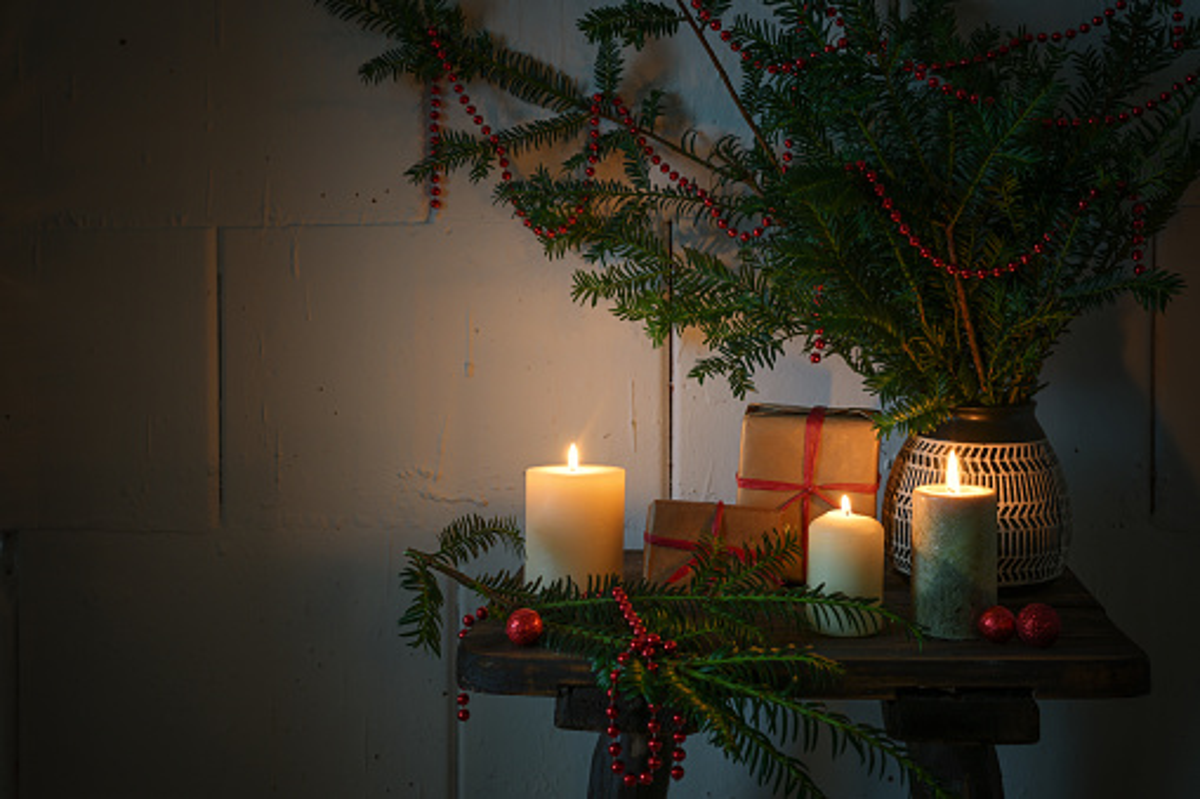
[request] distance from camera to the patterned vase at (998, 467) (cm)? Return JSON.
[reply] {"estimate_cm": 148}
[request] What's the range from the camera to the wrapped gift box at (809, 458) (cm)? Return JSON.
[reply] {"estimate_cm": 153}
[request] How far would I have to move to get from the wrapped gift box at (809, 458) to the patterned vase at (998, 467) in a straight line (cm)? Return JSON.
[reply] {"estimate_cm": 16}
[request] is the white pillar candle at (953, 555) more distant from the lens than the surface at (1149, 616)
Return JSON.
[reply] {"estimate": false}
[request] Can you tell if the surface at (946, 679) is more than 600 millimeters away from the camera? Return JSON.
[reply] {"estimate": true}
